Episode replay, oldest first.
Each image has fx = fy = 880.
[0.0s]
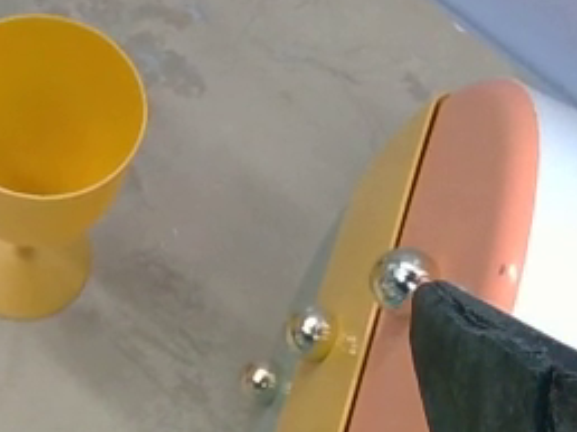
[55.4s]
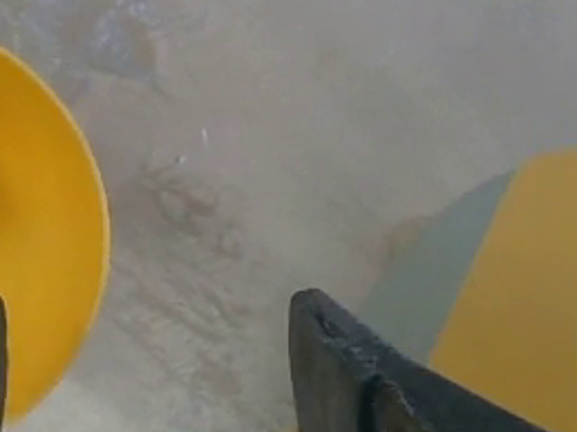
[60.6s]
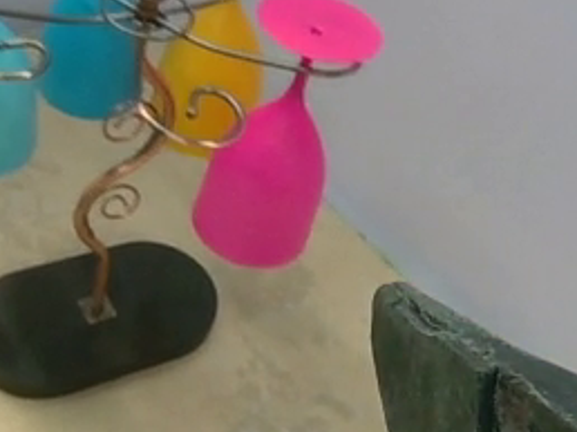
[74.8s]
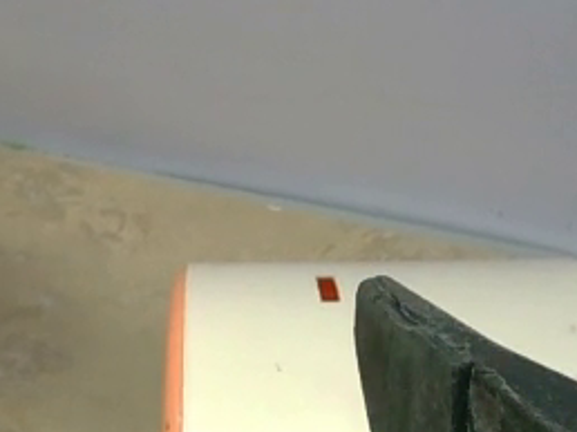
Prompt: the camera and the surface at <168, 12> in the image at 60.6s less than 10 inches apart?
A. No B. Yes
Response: A

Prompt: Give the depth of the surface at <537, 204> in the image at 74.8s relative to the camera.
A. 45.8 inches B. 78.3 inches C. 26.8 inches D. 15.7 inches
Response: C

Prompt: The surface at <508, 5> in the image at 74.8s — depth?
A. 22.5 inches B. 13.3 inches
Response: A

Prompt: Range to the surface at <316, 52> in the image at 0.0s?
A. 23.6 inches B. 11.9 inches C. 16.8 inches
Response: A

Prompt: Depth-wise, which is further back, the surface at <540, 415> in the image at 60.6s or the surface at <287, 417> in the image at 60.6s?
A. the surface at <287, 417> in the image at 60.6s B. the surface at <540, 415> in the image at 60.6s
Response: A

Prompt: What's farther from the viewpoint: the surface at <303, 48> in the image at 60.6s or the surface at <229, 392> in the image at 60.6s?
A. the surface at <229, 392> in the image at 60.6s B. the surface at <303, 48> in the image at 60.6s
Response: A

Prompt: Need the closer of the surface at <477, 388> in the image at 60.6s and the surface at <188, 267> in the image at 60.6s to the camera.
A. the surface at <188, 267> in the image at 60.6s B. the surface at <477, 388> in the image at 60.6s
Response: B

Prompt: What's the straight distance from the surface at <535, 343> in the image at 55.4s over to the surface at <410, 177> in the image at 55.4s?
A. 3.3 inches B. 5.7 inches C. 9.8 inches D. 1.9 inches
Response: B

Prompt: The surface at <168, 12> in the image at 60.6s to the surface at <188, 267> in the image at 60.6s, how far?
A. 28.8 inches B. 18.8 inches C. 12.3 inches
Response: C

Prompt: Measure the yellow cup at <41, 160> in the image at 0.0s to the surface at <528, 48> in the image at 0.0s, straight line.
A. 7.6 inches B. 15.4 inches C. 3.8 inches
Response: B

